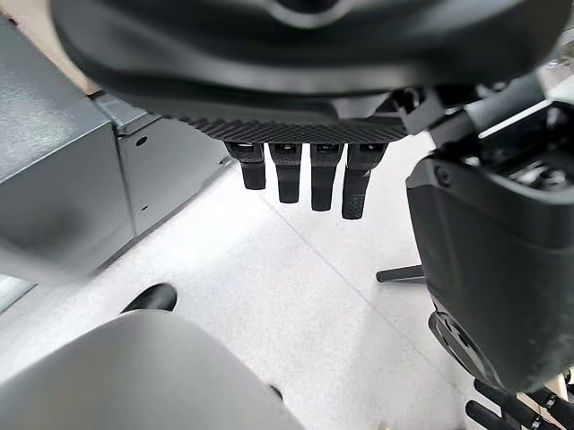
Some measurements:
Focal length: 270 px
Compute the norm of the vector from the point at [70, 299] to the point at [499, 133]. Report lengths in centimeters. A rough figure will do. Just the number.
61

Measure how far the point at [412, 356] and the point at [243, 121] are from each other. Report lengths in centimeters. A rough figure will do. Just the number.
82

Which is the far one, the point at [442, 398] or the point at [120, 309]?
point at [442, 398]

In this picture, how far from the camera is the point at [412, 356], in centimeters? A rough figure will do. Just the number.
72

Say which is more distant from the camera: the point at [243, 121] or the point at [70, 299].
point at [70, 299]

